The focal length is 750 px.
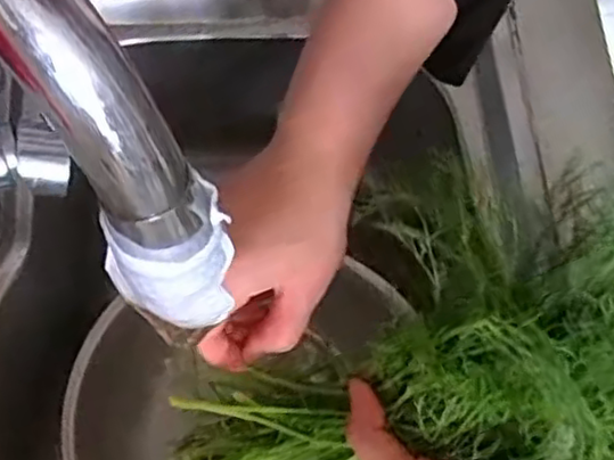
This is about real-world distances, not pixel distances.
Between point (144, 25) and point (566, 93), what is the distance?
11.97 inches

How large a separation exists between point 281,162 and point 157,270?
18.5 cm

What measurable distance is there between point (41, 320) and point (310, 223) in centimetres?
30.2

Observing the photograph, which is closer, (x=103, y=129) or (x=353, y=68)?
(x=103, y=129)

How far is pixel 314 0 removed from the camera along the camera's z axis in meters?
0.559

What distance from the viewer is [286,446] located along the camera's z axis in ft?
1.252

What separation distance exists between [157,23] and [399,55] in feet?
0.806

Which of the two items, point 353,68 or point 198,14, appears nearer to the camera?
point 353,68

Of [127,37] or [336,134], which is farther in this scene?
[127,37]

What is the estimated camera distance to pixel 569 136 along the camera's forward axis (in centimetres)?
53.6

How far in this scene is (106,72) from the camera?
19.0 cm

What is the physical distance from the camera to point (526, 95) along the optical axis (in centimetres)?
53.9

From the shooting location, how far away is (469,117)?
54.2 cm

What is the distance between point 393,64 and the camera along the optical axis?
0.373 metres

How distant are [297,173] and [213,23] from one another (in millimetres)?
232

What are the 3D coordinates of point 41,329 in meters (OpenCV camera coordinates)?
(-0.212, 0.080, 0.574)

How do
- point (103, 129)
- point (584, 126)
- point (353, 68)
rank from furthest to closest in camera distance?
point (584, 126) > point (353, 68) > point (103, 129)

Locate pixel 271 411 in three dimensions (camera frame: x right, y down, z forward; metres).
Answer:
(-0.019, 0.095, 0.387)

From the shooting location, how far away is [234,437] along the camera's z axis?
1.326 ft

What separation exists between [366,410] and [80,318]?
0.305m

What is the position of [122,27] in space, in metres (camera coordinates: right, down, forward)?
(-0.138, -0.150, 0.550)

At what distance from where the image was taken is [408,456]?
0.345 m

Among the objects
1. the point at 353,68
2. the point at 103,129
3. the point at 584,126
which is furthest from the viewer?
the point at 584,126
